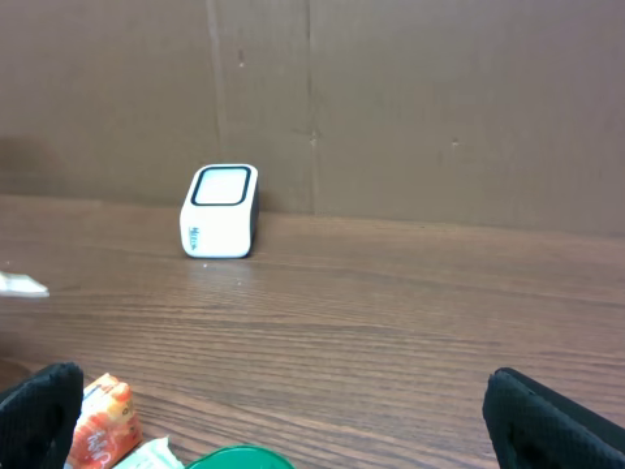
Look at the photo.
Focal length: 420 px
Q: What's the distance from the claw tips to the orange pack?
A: 9.0 inches
